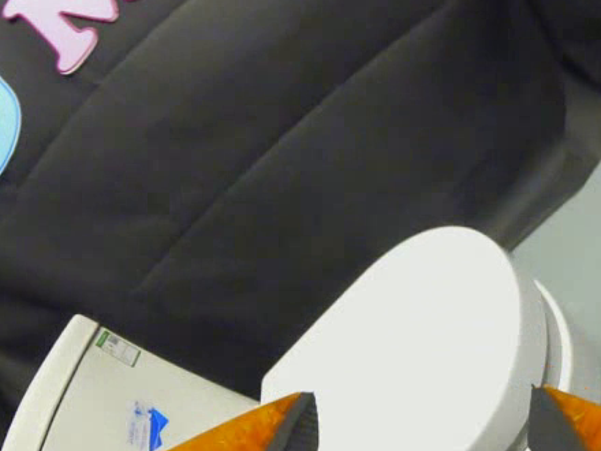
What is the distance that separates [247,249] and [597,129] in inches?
33.64

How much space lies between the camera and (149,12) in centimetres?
75.2

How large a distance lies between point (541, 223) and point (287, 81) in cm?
65.9

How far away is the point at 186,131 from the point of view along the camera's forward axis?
0.833m

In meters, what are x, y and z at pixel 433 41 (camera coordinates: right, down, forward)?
(0.242, -0.418, 0.785)

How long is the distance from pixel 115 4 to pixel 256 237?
62.7cm

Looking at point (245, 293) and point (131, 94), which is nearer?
point (131, 94)

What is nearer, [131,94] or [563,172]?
[131,94]

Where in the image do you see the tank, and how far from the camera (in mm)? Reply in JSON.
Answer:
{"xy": [123, 414], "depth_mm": 472}

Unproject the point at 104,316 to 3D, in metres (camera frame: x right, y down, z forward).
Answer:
(-0.476, 0.237, 0.973)

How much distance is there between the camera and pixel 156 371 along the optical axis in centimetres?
55.7

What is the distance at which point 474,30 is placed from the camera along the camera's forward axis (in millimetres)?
776

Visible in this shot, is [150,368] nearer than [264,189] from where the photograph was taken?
Yes

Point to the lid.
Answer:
(411, 381)

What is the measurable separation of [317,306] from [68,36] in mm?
871

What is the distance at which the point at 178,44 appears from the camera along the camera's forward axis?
30.49 inches

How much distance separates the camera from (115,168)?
0.854 metres

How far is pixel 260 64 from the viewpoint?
79.2cm

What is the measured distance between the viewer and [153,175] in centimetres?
86.1
